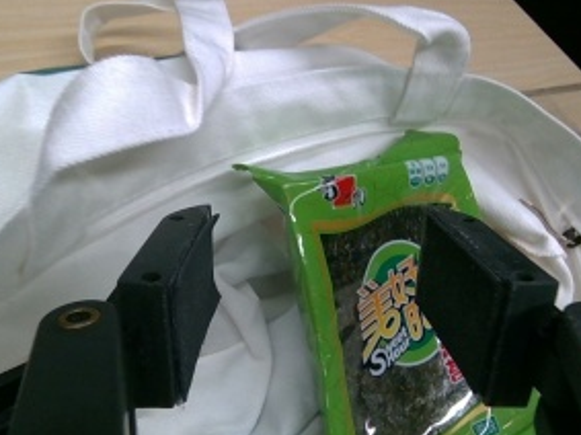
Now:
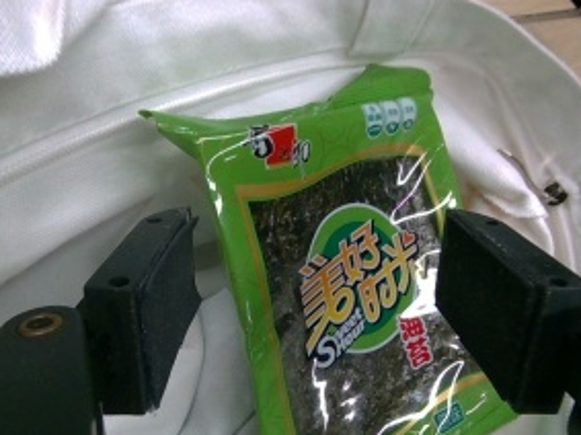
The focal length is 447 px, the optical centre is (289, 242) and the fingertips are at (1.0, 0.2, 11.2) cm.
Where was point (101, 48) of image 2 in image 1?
[211, 119]
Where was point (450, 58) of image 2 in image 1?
[475, 125]
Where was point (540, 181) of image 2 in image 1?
[559, 227]
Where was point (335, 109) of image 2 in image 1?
[384, 164]
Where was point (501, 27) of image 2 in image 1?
[516, 100]
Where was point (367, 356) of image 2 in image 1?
[413, 369]
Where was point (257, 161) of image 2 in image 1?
[327, 202]
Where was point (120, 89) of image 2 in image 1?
[220, 148]
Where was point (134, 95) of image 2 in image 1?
[229, 153]
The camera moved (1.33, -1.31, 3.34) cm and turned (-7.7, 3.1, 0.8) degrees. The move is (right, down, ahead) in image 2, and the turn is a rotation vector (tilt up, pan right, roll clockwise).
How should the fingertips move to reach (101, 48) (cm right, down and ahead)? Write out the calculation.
Match in image 1: (211, 119)
Lens distortion: small
Without the rotation = (211, 119) rotated by (7.7, -3.1, -0.8) degrees = (179, 51)
Shift in x = 179 - 101 = 78 px
Pixels from centre = 179 - 289 = -110 px
Depth = (focal length * move right - pixels from centre * move ahead) / shift = (447 * 1.33 - (-110) * 3.34) / 78 = (594.51 - (-367.4)) / 78 = 961.91 / 78 = 12.3 cm
Right of the camera = (x - centre x) * depth / focal length = (101 - 289) * 12.3 / 447 = -5.2 cm
Down from the camera = (y - centre y) * depth / focal length = (48 - 242) * 12.3 / 447 = -5.3 cm
Offset = (right, down, depth) - fingertips = (-5.2, -5.3, 12.3) - (1.0, 0.2, 11.2) = (-6.2, -5.5, 1.1) cm
Between the fingers? no
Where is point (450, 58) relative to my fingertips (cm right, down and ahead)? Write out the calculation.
Match in image 1: (475, 125)
Lens distortion: small
Without the rotation = (475, 125) rotated by (7.7, -3.1, -0.8) degrees = (453, 59)
Shift in x = 453 - 450 = 3 px, too small to triangulate
Depth by eye ~ 18.0 cm
Right of the camera = (x - centre x) * depth / focal length = (450 - 289) * 18.0 / 447 = 6.5 cm
Down from the camera = (y - centre y) * depth / focal length = (58 - 242) * 18.0 / 447 = -7.4 cm
Offset = (right, down, depth) - fingertips = (6.5, -7.4, 18.0) - (1.0, 0.2, 11.2) = (5.5, -7.6, 6.8) cm
Between the fingers? no
